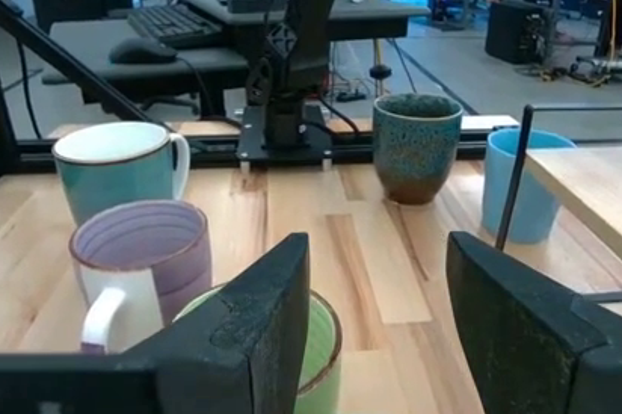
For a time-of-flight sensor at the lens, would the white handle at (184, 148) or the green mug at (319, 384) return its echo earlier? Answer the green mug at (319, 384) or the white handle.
the green mug
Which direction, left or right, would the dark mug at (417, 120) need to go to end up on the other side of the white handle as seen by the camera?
left
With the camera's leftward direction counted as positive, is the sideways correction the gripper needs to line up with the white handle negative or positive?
positive
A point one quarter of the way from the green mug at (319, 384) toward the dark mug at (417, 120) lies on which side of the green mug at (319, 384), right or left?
right
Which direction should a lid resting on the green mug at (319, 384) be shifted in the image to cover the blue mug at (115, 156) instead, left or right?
left
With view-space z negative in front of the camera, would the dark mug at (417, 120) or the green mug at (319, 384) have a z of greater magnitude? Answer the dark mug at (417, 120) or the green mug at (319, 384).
the dark mug
